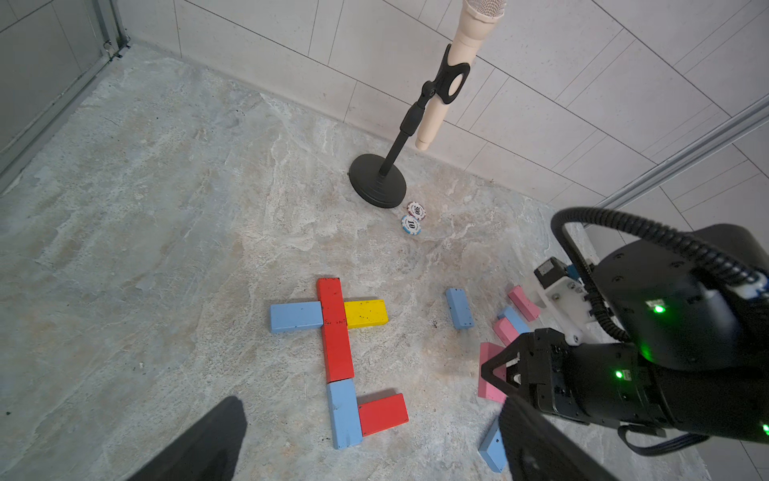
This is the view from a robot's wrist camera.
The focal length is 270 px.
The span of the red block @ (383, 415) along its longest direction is 6 centimetres.
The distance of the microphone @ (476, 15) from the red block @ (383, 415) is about 43 centimetres.
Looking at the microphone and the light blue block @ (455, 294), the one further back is the light blue block.
